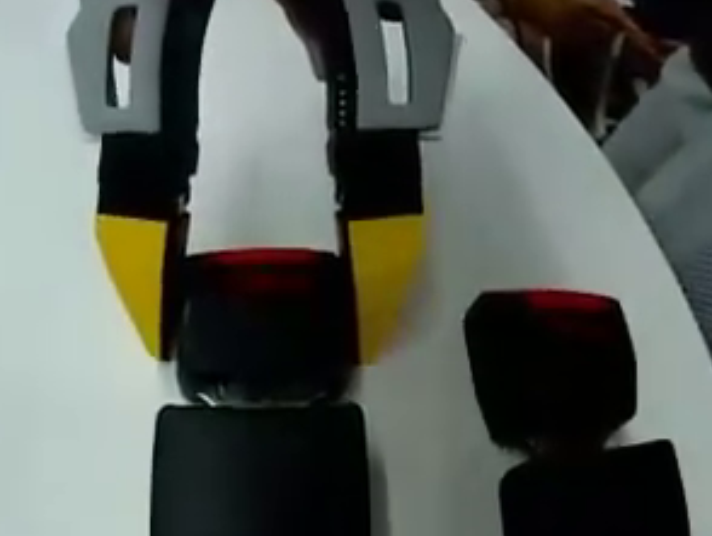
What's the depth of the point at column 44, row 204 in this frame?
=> About 7.7 in
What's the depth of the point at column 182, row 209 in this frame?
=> About 5.7 in
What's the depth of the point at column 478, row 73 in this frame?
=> About 12.0 in
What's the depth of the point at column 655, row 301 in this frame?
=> About 8.1 in
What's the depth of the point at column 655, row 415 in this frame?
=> About 6.7 in
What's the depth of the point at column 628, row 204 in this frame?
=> About 9.7 in
